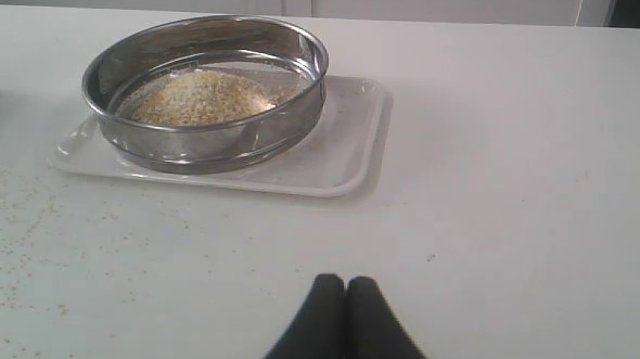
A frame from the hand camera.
Relative to the jaws, the side-to-side position of the tray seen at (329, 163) is 1 cm left.
Only counting the approach direction, the tray is forward of the fingertip plane by 33 cm.
